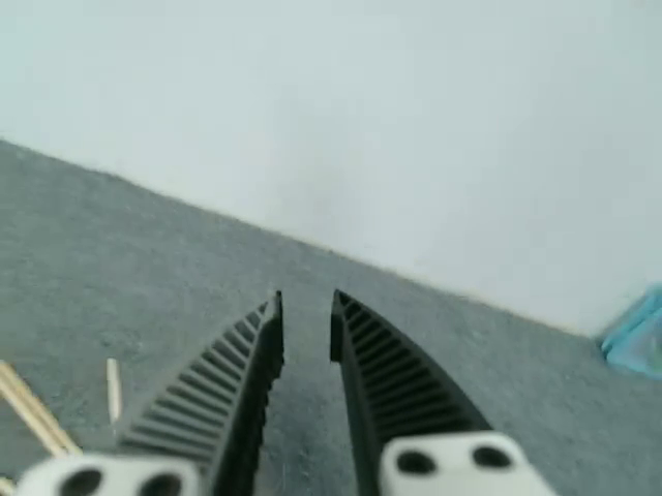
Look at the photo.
camera distance: pixel column 542, row 466 less than pixel column 81, row 466?
nope
How far away from the viewer does the white wall at pixel column 413, row 123 sit (cm)? Digits only.
41.0
What's the z-distance of pixel column 194, row 424 from the camera (cm)? Digits only.
8.7
Is pixel column 476, row 144 less than 20 centimeters from the camera?
nope
Which is nearer to the camera, would you say: pixel column 596, row 373 or pixel column 305, row 69?
pixel column 305, row 69
So how far away from us is pixel column 614, row 331 in this picture (cm)? Digits only.
54.0
